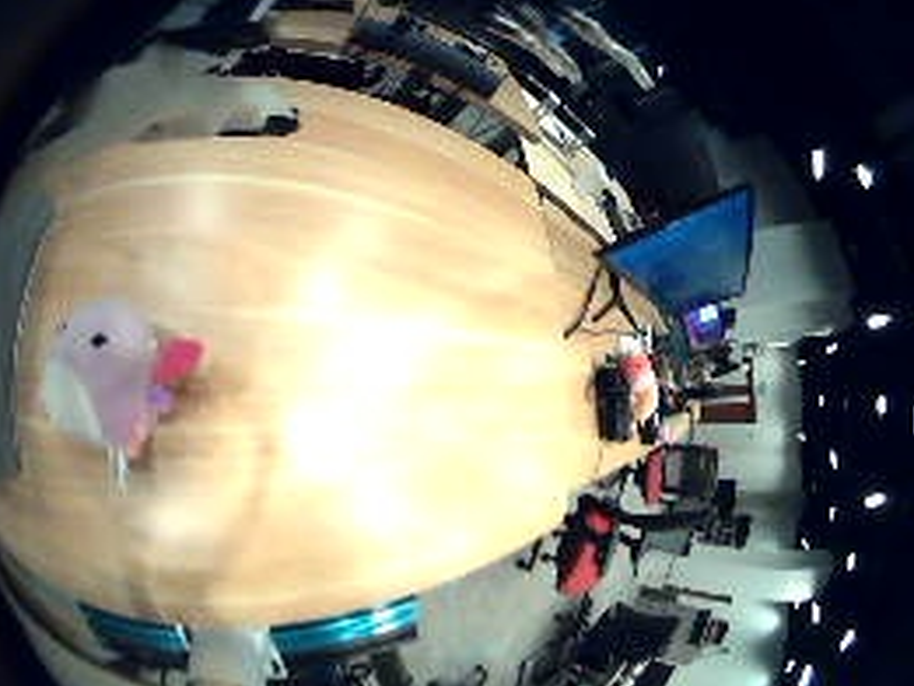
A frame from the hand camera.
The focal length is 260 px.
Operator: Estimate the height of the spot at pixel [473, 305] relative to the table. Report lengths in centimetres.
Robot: It's 0.0 cm up.
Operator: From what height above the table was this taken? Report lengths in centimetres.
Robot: It's 26.1 cm up.
